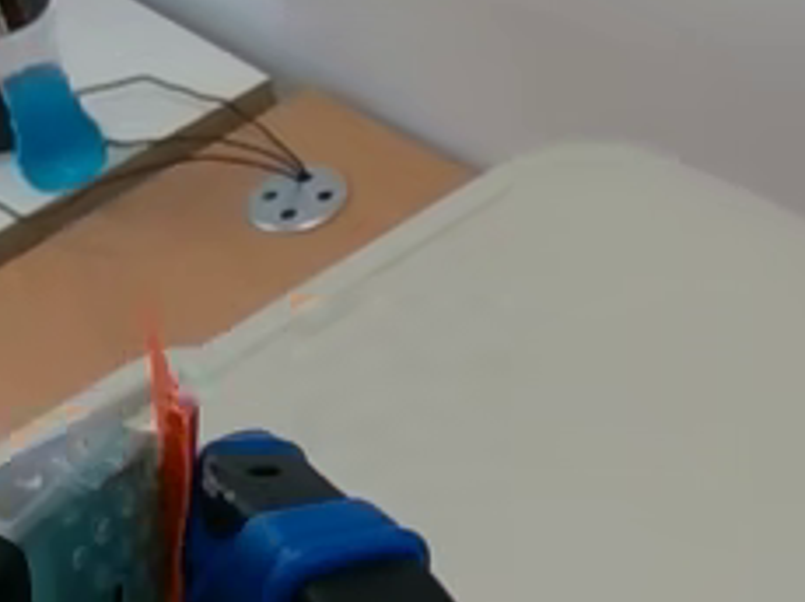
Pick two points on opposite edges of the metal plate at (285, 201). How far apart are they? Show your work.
True size ≈ 7.2 cm
Edges: (248, 210), (349, 194)
Size in the image = √((349 - 248)² + (210 - 194)²) = 102 px
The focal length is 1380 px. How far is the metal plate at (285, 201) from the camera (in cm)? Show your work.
Distance from the camera = focal length · true size / size in the image = 1380 · 7.2 / 102 = 97.4 cm
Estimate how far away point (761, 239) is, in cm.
52.4
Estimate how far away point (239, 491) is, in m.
0.113
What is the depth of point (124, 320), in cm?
93.0
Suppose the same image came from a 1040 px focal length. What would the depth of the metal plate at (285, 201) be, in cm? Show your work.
Distance from the camera = focal length · true size / size in the image = 1040 · 7.2 / 102 = 73.4 cm
